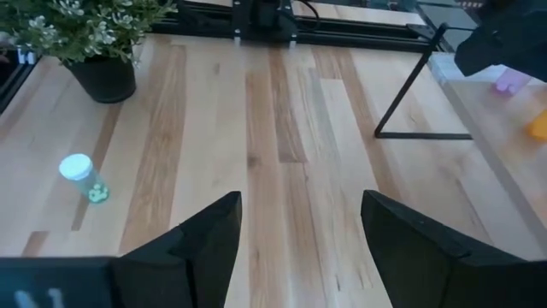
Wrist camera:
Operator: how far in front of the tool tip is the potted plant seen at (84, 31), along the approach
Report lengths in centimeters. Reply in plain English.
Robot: For the fingertips to be even with the potted plant seen at (84, 31), the arm must advance 20.3 centimeters.
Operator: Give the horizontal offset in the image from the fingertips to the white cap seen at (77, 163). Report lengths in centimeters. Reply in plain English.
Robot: The sideways correction needed to align the end effector with the white cap seen at (77, 163) is 20.5 centimeters left.
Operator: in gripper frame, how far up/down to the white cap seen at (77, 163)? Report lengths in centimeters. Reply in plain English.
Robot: The TCP, moving up or down in the tool frame to center on the white cap seen at (77, 163), needs to go 4.5 centimeters down.
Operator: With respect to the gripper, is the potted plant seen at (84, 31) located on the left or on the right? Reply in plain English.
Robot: To bring the tool in line with the potted plant seen at (84, 31), nudge it left.
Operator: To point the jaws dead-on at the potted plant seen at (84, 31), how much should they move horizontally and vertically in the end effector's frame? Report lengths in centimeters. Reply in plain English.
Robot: Aligning the claw with the potted plant seen at (84, 31) in the end effector's frame takes 20.3 centimeters left and 7.6 centimeters up.
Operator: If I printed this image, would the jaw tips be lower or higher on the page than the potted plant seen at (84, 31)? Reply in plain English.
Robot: The jaw tips are lower in the image.
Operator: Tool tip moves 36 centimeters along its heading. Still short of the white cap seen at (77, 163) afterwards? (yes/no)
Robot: No
